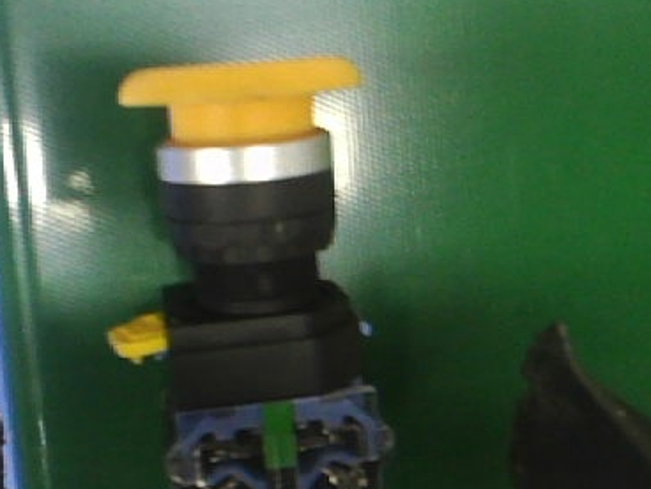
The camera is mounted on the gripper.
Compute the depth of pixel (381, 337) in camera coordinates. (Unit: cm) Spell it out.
seventeen centimetres
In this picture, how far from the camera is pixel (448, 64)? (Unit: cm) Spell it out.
seventeen centimetres
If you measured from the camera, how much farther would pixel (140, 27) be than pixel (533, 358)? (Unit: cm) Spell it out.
four centimetres
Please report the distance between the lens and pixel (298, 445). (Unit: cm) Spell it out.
thirteen centimetres
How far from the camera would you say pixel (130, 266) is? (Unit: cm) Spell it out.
sixteen centimetres
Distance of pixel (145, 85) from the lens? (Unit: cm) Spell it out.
thirteen centimetres
